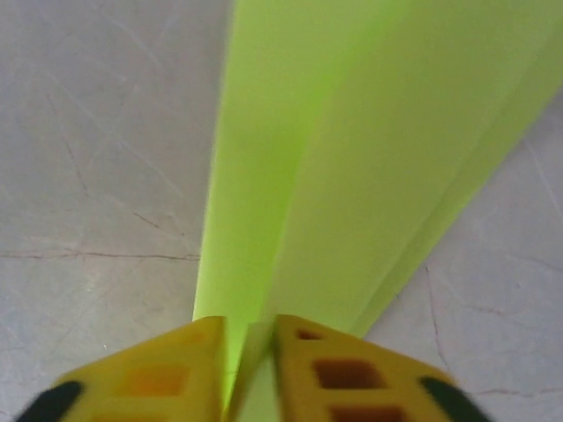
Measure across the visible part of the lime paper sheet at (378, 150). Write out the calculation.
Actual size ≈ 6.5 cm
Edge pixels: (217, 130), (497, 165)
Size in the image = sqrt((497 - 217)^2 + (165 - 130)^2) = 282 px
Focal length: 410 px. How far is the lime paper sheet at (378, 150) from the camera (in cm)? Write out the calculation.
Distance from the camera = focal length * actual size / size in the image = 410 * 6.5 / 282 = 9.5 cm
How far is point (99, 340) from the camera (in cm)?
10.5
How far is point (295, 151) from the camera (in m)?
0.090
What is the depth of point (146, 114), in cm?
8.7
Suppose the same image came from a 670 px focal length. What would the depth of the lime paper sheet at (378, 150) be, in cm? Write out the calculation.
Distance from the camera = focal length * actual size / size in the image = 670 * 6.5 / 282 = 15.4 cm
